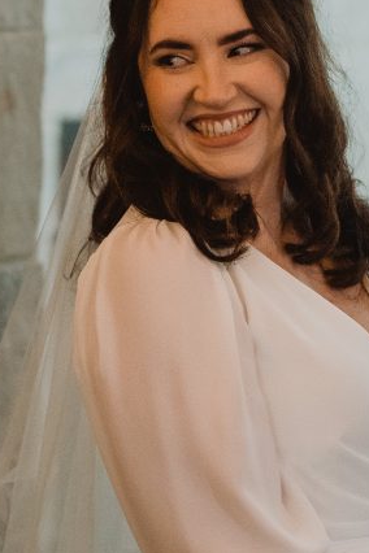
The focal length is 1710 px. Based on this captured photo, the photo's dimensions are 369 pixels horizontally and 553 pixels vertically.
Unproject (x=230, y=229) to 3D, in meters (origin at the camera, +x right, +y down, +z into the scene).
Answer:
(0.06, -0.06, 2.07)

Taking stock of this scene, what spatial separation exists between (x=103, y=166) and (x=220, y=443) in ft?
1.65

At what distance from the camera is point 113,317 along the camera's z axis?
1.99 m

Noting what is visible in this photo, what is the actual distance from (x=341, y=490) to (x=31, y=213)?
47.7 inches

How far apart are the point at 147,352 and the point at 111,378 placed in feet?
0.18

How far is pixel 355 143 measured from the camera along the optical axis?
2364 mm

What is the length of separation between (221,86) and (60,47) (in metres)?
3.16

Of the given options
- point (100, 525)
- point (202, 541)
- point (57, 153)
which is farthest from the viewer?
point (57, 153)

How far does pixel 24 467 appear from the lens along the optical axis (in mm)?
2327

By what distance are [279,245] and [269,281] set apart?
5.3 inches

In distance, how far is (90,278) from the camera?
2.05 meters

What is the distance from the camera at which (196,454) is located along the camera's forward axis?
1.93 m

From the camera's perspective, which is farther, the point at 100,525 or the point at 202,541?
the point at 100,525

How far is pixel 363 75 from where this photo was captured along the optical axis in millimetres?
5482

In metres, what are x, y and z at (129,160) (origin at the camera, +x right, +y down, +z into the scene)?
(-0.07, -0.14, 2.13)

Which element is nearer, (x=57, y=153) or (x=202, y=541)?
(x=202, y=541)

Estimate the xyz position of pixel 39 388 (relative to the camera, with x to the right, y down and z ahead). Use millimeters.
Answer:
(-194, 151, 2299)

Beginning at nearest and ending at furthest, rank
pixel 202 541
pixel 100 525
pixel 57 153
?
pixel 202 541 < pixel 100 525 < pixel 57 153

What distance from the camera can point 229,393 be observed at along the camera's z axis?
1932mm

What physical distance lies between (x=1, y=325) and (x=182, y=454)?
45.8 inches

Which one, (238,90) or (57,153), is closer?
(238,90)

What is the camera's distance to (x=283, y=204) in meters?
2.23

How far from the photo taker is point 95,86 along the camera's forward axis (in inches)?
91.4
